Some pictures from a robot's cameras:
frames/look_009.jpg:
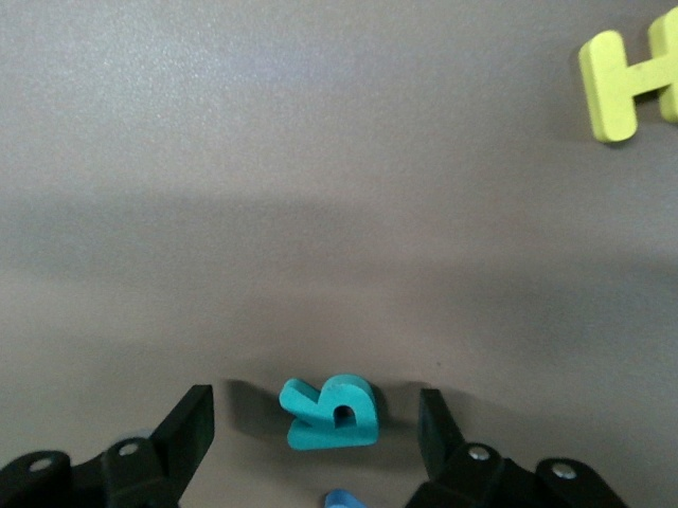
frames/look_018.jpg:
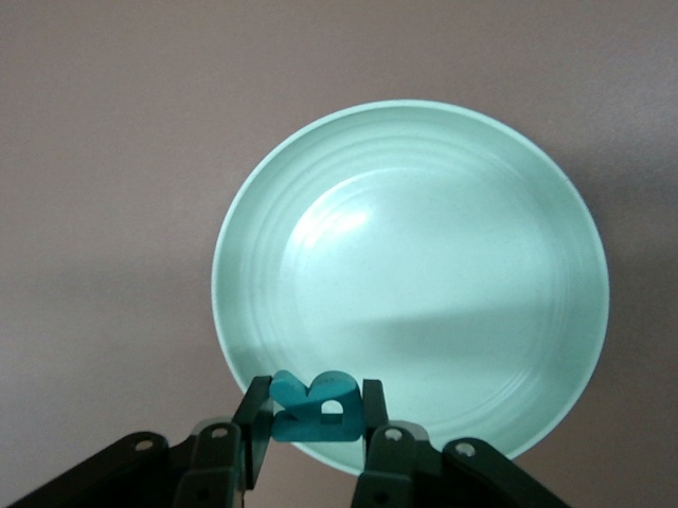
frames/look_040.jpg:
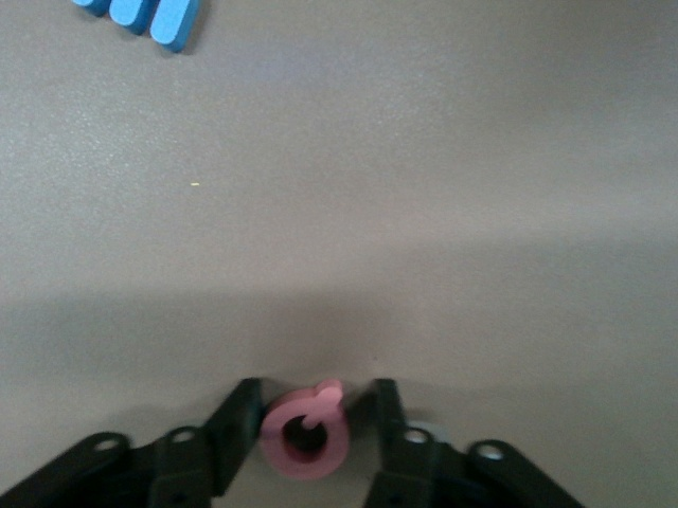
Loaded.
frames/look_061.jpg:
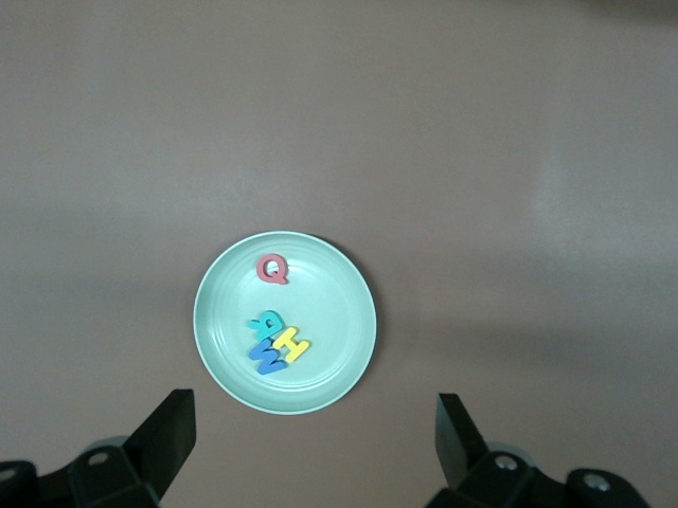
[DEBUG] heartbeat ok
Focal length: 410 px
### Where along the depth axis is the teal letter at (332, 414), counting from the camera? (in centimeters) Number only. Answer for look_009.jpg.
14.7

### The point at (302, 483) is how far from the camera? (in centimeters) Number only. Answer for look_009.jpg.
16.3

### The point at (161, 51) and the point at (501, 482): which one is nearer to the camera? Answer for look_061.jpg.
point at (501, 482)

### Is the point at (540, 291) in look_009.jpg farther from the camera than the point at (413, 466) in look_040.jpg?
yes

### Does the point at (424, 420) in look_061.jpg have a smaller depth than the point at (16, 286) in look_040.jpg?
no

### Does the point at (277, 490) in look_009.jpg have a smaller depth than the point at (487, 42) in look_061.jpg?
yes

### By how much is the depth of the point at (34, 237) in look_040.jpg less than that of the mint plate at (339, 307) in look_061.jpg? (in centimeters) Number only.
30.9

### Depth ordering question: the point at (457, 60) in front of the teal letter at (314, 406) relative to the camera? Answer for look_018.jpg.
no

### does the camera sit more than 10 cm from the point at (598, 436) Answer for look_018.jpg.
yes

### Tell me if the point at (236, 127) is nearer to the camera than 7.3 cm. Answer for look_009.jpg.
no

